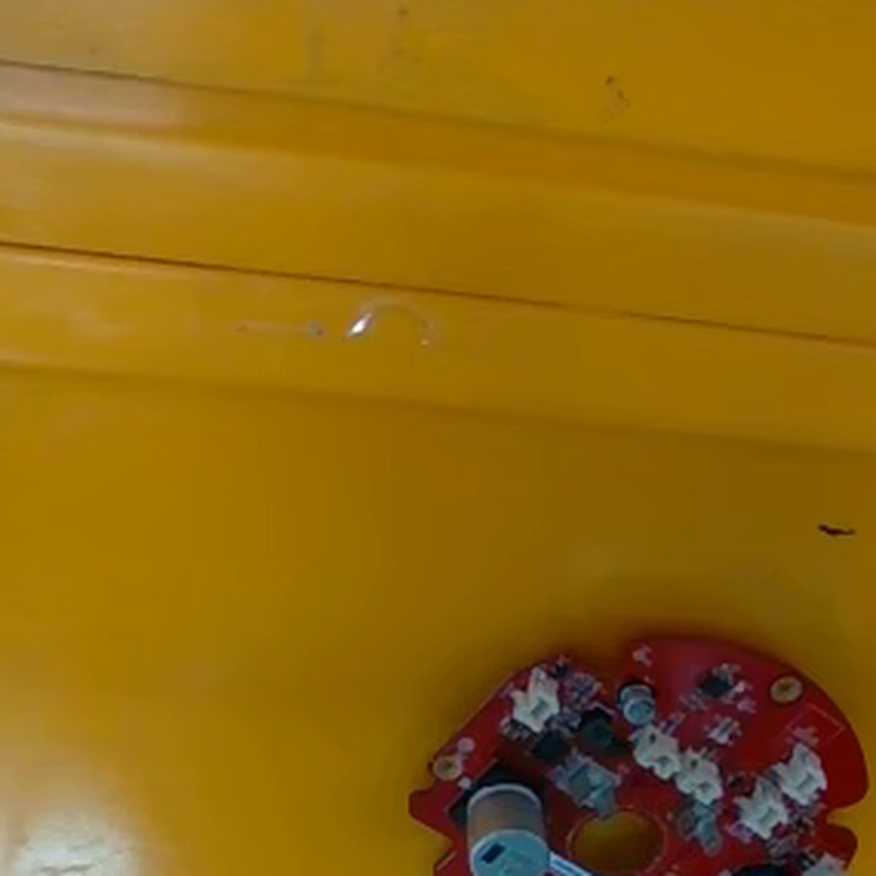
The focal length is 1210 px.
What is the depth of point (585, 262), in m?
0.155
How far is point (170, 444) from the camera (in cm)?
22.6
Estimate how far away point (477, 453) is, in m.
0.231
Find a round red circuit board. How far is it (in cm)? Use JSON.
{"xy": [720, 760], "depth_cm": 24.5}
